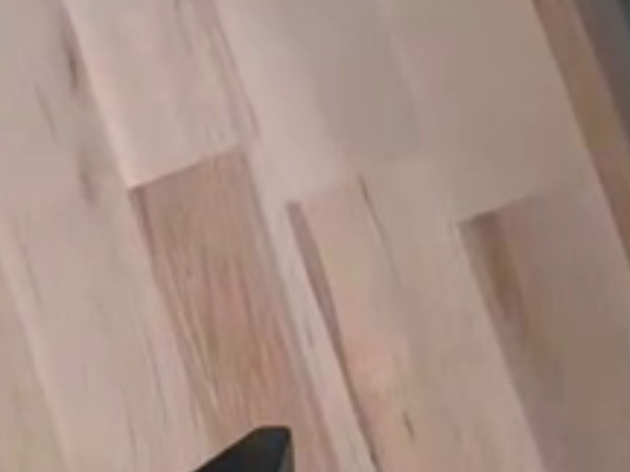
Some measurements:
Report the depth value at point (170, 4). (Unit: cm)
29.9 centimeters from the camera.
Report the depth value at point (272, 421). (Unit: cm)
27.9 centimeters from the camera.
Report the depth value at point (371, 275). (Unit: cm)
27.9 centimeters from the camera.
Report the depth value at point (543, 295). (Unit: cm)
27.0 centimeters from the camera.
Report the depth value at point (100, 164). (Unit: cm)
29.7 centimeters from the camera.
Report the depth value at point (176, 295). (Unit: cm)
28.8 centimeters from the camera.
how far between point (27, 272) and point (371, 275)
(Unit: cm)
My estimate is 10.6 centimeters.
